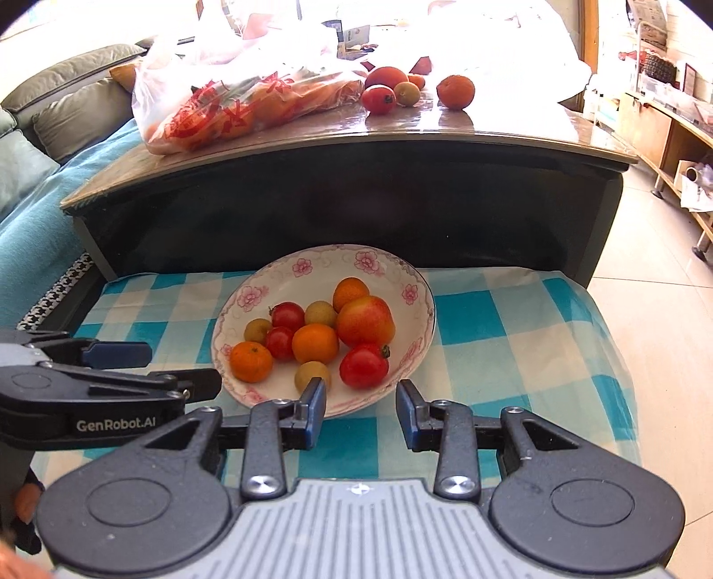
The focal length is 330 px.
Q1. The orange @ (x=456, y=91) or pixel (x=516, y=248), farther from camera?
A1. Pixel (x=516, y=248).

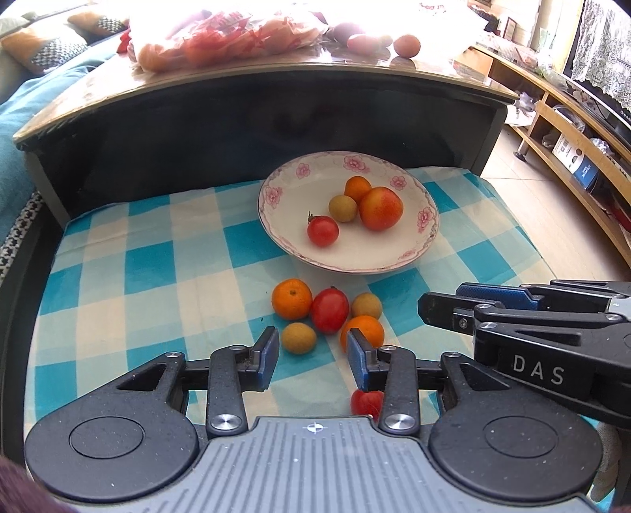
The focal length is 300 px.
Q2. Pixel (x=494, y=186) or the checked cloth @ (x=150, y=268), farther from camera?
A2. Pixel (x=494, y=186).

